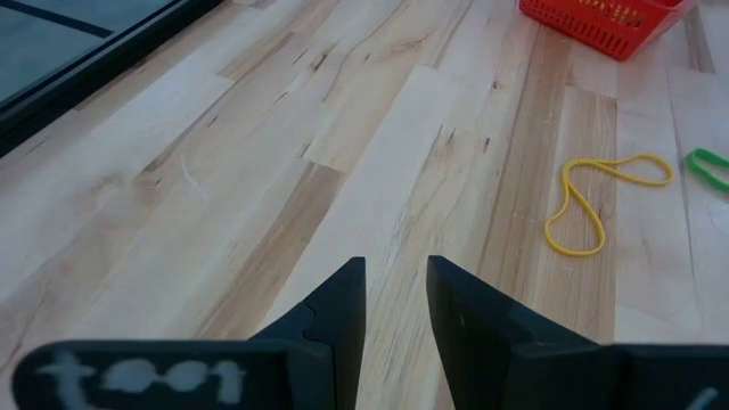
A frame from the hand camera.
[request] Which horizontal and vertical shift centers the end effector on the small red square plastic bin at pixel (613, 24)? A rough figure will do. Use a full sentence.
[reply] You point straight at the small red square plastic bin at pixel (613, 24) after moving 22 cm right and 10 cm up.
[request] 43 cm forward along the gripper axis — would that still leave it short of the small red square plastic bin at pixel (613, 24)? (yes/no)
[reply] no
